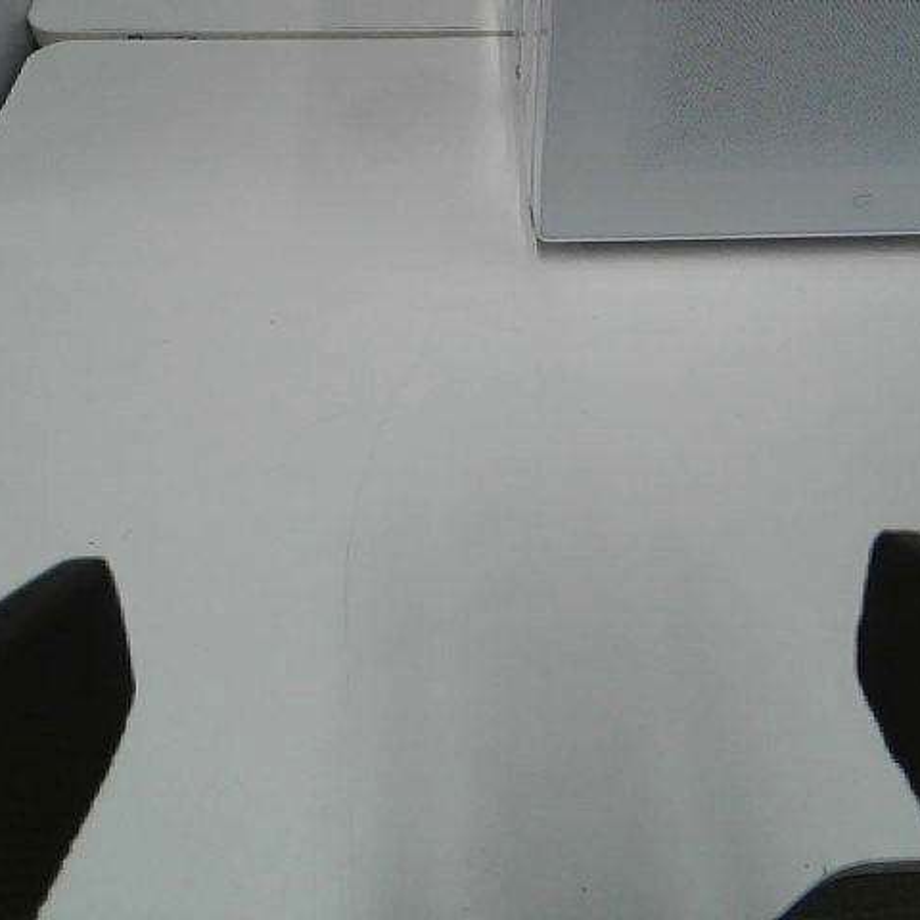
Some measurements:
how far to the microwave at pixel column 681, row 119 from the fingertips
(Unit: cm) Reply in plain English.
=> 40.5 cm from the fingertips.
